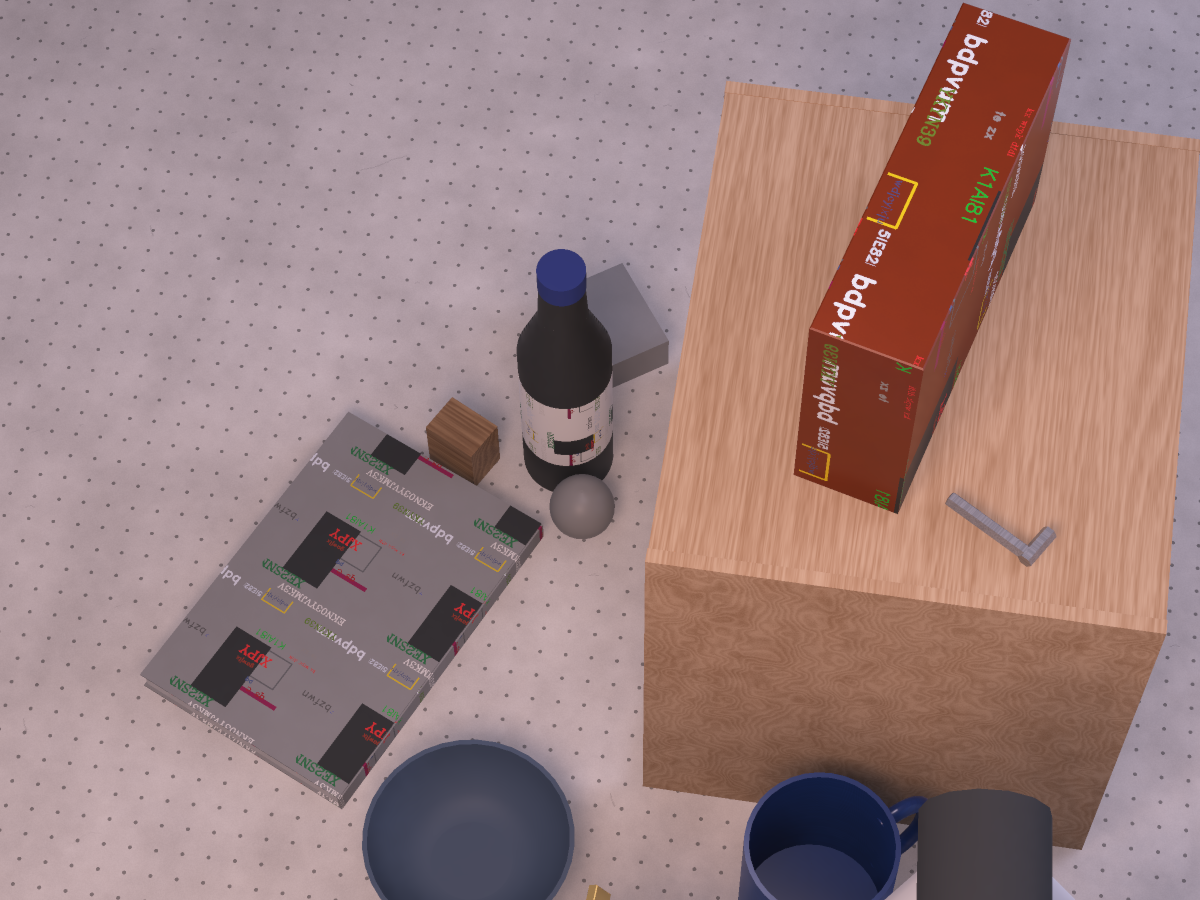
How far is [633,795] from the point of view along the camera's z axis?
1.781 m

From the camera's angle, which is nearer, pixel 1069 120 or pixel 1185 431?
pixel 1185 431

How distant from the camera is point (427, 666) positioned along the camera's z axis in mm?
1806

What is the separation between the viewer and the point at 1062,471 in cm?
153.0

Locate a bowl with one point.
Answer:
(468, 827)

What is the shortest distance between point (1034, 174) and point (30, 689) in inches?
28.61

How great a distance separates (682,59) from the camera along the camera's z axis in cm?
205.4

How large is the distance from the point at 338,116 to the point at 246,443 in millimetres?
272

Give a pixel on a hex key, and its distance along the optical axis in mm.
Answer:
(1001, 533), 1503 mm

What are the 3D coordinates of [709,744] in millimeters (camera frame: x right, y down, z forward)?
(66, 177, 1708)

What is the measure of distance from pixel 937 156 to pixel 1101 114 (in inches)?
24.41

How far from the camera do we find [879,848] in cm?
169.9

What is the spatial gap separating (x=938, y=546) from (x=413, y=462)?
0.479 m

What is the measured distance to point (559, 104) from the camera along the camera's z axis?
203.6cm

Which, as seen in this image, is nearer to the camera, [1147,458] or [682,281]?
[1147,458]

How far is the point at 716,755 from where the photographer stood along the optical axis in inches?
67.77

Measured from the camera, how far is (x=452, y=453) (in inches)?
73.39

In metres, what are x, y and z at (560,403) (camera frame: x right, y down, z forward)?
(-0.025, -0.029, 1.777)

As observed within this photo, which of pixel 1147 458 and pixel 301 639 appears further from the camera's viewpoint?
pixel 301 639
